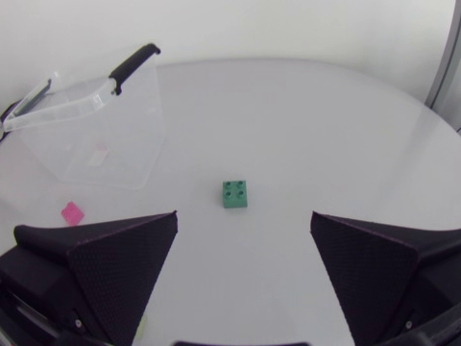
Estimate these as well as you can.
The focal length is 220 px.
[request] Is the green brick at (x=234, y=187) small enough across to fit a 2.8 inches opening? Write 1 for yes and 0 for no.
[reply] 1
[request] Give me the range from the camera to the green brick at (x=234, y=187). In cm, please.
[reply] 28.8 centimetres
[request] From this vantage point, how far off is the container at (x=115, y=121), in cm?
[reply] 22.4 centimetres
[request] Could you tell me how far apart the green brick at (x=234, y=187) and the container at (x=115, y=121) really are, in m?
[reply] 0.175 metres
